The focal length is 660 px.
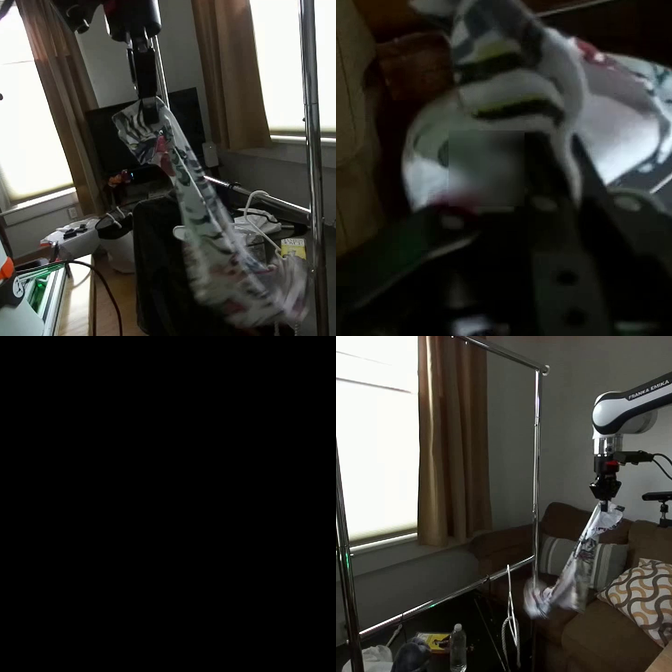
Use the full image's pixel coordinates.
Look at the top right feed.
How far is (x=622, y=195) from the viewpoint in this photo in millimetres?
137

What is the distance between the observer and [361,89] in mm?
898

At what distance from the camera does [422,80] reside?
130.1cm

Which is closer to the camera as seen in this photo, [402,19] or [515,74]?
[515,74]

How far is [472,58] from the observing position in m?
0.168

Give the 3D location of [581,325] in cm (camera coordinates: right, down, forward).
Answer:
(1.0, 2.1, 9.2)

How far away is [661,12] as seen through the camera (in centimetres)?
130.1

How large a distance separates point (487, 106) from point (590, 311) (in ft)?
0.266

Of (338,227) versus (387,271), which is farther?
(338,227)

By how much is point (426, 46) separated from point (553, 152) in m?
1.144

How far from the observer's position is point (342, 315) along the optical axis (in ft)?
0.315

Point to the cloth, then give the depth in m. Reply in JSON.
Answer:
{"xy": [506, 80], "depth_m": 0.165}

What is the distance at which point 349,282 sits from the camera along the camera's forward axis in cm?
10.3

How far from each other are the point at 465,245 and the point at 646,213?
37mm

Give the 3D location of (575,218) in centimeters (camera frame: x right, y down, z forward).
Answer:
(1.4, 1.0, 13.5)

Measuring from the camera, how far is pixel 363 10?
1.252 m

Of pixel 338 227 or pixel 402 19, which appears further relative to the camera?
pixel 402 19
